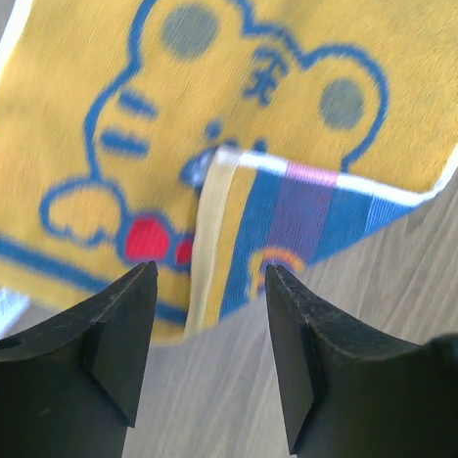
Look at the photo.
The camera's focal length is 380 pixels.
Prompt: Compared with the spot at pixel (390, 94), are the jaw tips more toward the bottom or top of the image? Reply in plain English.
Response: The jaw tips are closer to the bottom edge than the spot at pixel (390, 94).

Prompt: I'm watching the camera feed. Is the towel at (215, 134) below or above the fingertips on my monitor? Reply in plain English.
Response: The towel at (215, 134) appears above the fingertips in the image.

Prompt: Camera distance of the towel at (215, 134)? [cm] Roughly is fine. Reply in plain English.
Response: The towel at (215, 134) sits 21 centimetres from the camera.

